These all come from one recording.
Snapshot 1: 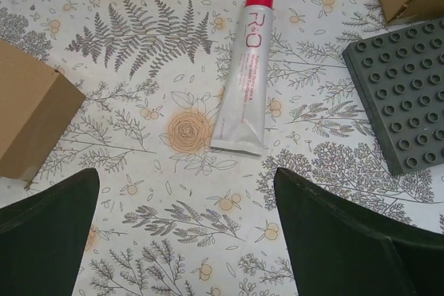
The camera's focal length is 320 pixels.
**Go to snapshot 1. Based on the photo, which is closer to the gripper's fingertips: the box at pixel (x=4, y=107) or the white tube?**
white tube

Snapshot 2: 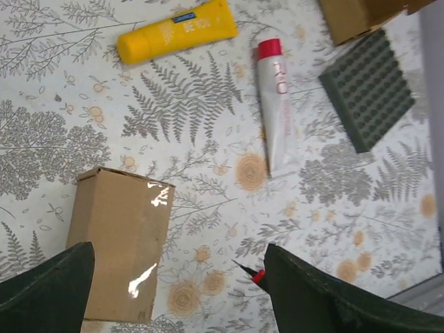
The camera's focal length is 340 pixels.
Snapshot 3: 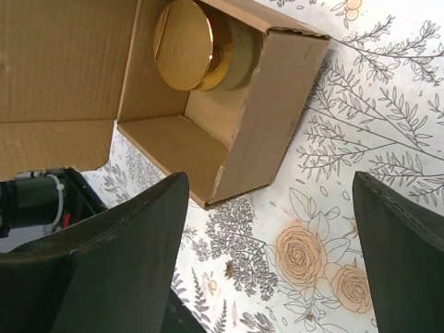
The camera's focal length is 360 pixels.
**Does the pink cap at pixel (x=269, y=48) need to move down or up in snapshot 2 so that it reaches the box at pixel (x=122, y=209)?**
down

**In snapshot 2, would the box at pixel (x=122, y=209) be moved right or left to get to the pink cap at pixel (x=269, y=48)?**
right

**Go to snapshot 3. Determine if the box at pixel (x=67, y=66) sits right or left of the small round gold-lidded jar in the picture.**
left

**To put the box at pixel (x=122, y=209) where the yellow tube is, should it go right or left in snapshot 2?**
right

